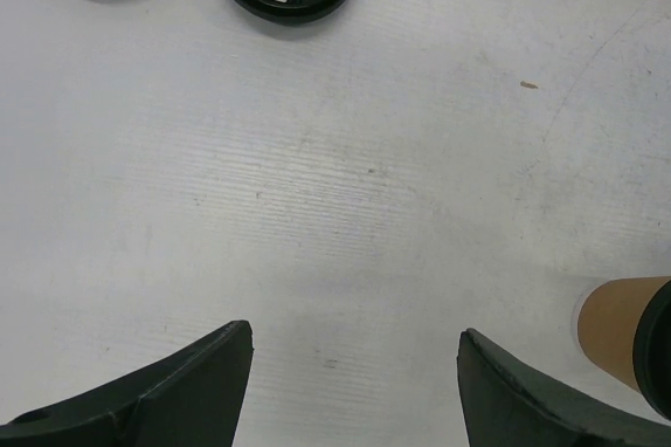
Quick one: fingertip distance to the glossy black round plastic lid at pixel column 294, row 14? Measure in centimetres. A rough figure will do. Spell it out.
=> Twenty-two centimetres
